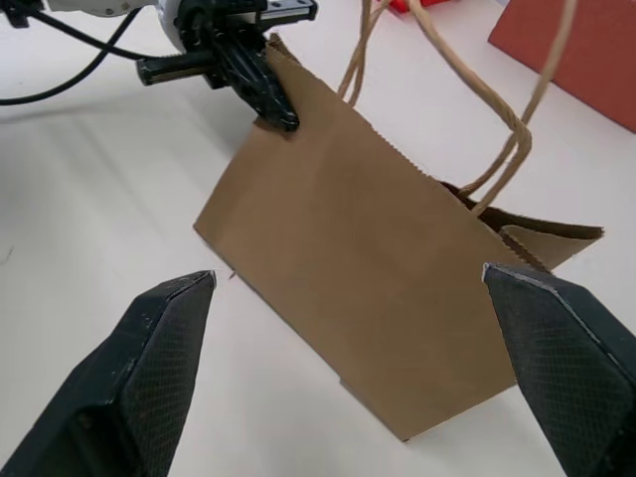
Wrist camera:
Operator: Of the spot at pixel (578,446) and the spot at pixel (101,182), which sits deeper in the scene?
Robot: spot at pixel (101,182)
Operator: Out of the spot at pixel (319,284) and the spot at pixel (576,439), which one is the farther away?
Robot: spot at pixel (319,284)
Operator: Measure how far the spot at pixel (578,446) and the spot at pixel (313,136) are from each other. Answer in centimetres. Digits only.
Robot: 20.3
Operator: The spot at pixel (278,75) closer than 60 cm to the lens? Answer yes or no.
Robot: yes
